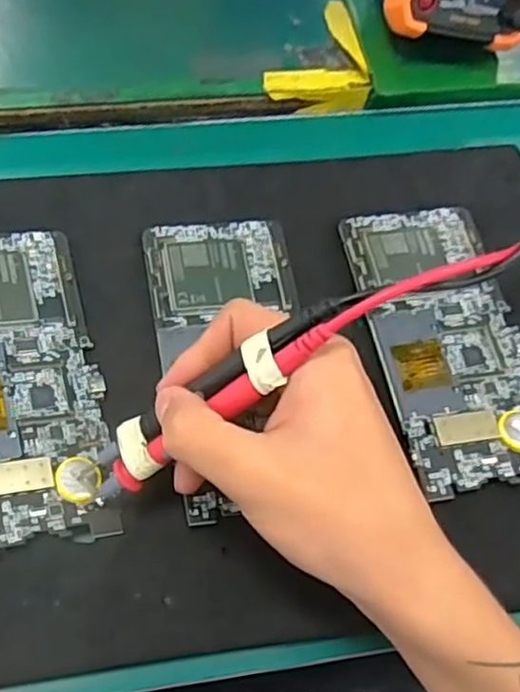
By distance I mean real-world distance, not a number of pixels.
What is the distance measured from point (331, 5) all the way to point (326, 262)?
0.179 meters

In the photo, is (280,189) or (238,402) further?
(280,189)

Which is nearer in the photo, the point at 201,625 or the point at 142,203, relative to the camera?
the point at 201,625

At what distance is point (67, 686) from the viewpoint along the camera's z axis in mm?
250

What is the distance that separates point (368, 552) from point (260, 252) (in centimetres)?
18.1

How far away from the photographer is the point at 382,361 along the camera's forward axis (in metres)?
0.340

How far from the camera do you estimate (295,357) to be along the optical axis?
0.753 ft

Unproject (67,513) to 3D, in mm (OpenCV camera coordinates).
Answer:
(-82, 71, 270)

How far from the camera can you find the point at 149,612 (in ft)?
0.857

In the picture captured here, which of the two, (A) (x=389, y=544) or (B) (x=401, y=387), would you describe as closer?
(A) (x=389, y=544)

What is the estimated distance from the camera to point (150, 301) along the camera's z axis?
1.092 ft

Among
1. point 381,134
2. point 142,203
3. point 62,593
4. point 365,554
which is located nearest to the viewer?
point 365,554

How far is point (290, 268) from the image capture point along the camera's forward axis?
35.3 cm

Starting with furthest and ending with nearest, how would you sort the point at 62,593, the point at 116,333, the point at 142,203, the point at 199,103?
1. the point at 199,103
2. the point at 142,203
3. the point at 116,333
4. the point at 62,593

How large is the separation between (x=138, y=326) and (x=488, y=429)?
17.0 cm

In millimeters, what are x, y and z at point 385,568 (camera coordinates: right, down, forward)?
(41, 73, 218)

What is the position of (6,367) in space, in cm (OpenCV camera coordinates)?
(-11.4, 0.9, 29.1)

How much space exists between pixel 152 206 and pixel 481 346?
0.178 metres

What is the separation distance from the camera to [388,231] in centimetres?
37.6

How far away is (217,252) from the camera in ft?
1.142

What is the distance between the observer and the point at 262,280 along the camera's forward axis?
13.68 inches

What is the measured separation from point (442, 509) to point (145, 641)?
14.5 centimetres

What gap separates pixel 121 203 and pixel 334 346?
0.558 ft
